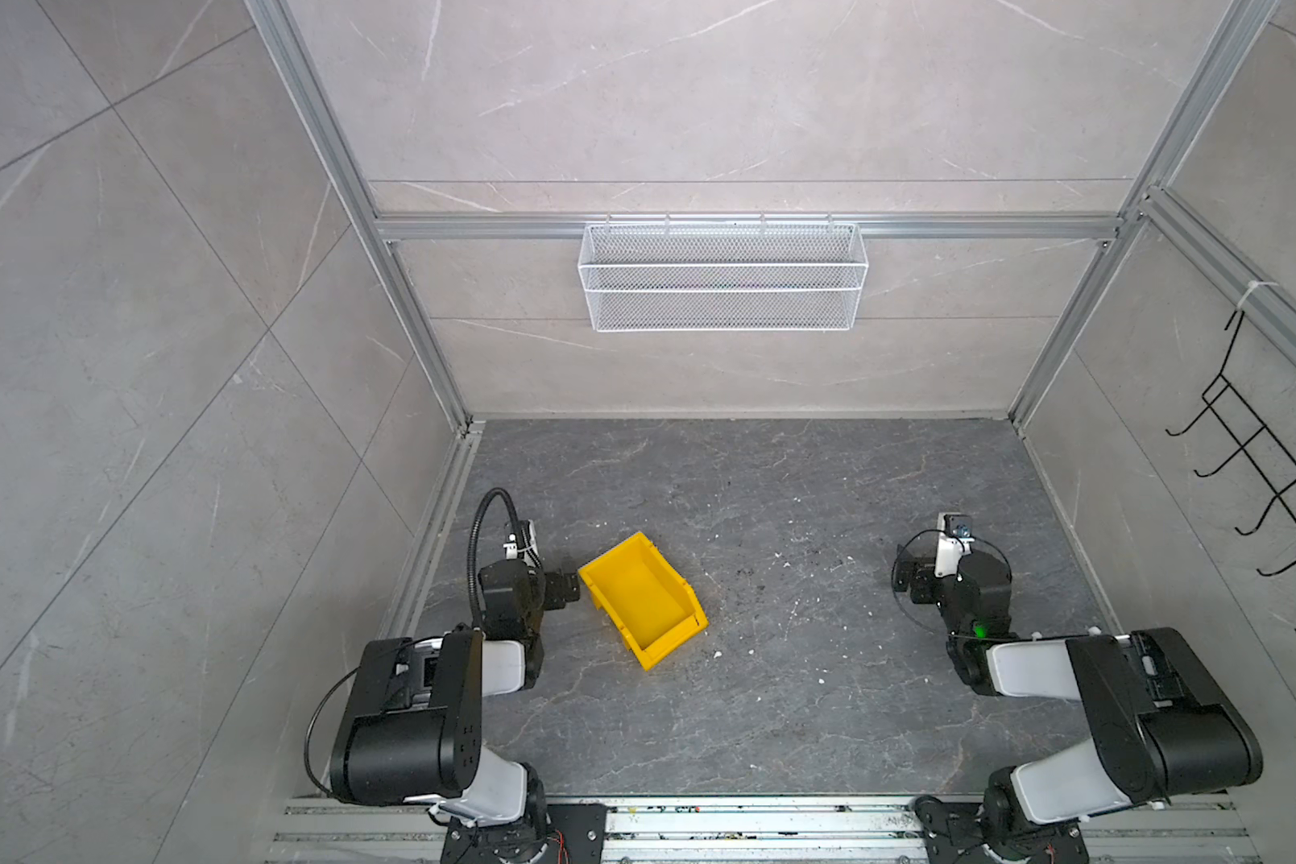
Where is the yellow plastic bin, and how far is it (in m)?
(660, 611), 0.959 m
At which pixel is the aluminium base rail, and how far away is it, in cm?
(333, 858), 73.4 cm
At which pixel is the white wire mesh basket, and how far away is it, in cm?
(627, 285), 90.4 cm
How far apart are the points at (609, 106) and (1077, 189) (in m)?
0.72
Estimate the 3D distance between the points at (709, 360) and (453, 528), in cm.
57.5
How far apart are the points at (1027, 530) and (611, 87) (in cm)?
98.3
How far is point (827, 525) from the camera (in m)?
1.06
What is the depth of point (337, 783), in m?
0.44
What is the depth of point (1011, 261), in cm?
100.6
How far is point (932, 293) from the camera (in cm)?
105.8
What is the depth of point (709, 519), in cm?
107.5
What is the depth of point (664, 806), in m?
0.78
